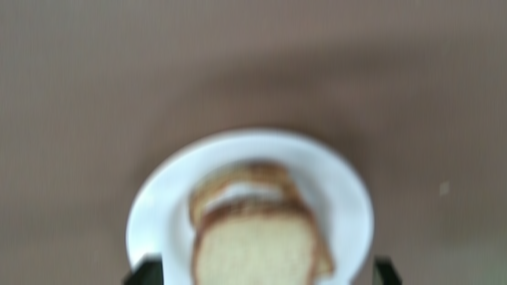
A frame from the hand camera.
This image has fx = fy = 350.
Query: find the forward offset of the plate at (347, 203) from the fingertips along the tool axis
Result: 16.6cm
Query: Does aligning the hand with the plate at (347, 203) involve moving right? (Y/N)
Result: Y
